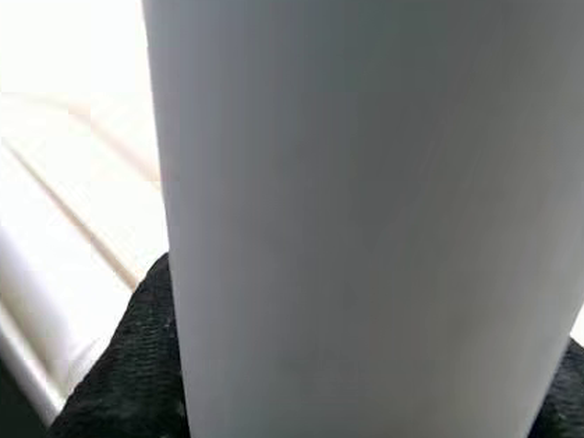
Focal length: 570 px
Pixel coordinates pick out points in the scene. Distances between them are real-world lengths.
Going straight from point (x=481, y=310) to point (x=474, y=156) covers 1.5 cm.
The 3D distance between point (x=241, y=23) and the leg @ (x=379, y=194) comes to 1.7 cm.
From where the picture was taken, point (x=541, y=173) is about 4.6 cm away.
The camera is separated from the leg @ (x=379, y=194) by 4.6 cm.
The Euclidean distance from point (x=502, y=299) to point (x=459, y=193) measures 1.3 cm.
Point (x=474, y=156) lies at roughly 4.4 cm from the camera.
